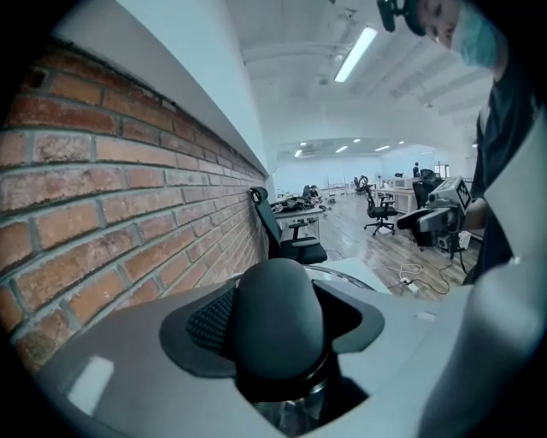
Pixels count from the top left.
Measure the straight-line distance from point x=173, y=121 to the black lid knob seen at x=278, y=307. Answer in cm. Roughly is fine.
Roughly 53 centimeters
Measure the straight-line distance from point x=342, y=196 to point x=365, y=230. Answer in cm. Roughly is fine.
Roughly 332 centimeters
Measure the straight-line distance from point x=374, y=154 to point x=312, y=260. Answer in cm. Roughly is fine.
Roughly 621 centimeters
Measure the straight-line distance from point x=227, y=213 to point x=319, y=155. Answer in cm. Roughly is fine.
Roughly 597 centimeters
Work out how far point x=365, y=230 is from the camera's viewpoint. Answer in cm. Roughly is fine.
Roughly 238 centimeters
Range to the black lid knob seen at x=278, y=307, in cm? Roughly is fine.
Roughly 8 centimeters
